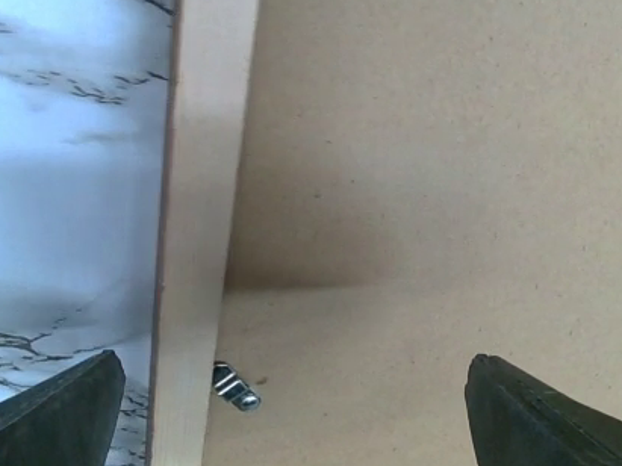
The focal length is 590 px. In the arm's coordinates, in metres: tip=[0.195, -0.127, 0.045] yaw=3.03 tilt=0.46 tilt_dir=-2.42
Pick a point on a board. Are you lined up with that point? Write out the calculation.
Board: at (485, 198)
Spot straight below the gripper: (269, 314)
Offset right in the image ≈ 0.068 m
Offset up in the image ≈ 0.026 m
Image right, in the arm's axes = (cos(yaw), sin(yaw)) = (cos(3.03), sin(3.03)) = (-0.994, 0.111)
Image up, in the arm's axes = (-sin(yaw), cos(yaw)) = (-0.111, -0.994)
Move = offset right * image right + offset up * image up = 0.068 * (-0.994, 0.111) + 0.026 * (-0.111, -0.994) = (-0.070, -0.018) m
Goal = tip + move = (0.195, -0.127) + (-0.070, -0.018) = (0.125, -0.145) m
Length of the move = sqrt((-0.070)^2 + (-0.018)^2) = 0.072 m
Lined up (within 0.02 m)? 0.072 >= 0.02, so no
